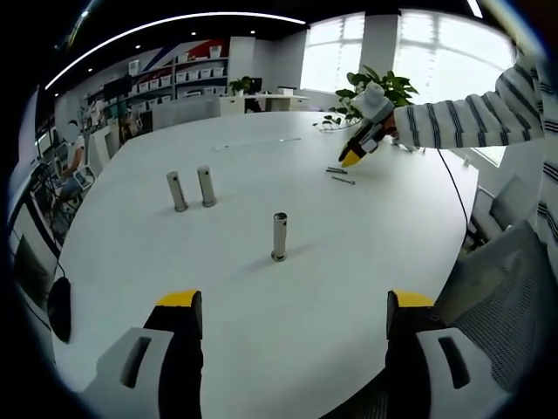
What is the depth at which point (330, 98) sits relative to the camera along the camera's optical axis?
2985 mm

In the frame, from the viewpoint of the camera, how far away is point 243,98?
2452mm

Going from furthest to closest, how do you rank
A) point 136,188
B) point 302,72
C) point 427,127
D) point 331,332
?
point 302,72 > point 136,188 > point 427,127 > point 331,332

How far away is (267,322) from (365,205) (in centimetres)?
25.8

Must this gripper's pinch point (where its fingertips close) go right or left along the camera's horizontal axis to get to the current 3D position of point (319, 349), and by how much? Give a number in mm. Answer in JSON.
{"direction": "right", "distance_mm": 22}

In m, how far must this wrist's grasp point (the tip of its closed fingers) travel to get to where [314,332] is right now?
0.066

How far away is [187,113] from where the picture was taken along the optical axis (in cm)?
83.8

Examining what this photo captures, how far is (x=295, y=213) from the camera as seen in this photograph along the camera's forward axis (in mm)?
284

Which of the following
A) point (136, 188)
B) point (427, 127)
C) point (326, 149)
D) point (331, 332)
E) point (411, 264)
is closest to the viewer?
point (331, 332)

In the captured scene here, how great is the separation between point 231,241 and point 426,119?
1.278ft

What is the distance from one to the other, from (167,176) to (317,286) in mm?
254

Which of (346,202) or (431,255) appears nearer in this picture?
(431,255)

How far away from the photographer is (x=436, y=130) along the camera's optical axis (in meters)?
0.235

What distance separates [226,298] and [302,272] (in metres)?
0.090

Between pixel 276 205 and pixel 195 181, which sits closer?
pixel 276 205

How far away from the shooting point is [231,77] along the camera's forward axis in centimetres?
386.7

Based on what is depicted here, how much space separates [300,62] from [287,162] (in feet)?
14.805

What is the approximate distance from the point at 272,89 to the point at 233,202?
561.3cm

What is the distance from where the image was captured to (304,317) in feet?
0.527

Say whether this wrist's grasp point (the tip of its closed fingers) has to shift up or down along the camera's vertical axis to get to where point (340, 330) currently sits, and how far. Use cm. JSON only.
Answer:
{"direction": "down", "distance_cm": 5.6}

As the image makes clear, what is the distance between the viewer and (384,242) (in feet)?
0.818

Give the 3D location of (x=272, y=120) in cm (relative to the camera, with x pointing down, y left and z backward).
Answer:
(-47.0, 9.5, -84.7)

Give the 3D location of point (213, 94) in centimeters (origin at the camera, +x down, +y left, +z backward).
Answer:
(-71.1, 47.0, -87.0)

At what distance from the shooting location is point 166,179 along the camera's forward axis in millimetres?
340

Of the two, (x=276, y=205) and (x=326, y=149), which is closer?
(x=276, y=205)

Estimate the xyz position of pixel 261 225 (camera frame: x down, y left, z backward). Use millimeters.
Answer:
(18, 41, -256)

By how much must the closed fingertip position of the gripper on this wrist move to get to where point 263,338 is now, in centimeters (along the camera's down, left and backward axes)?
(5.6, 2.9, -2.5)
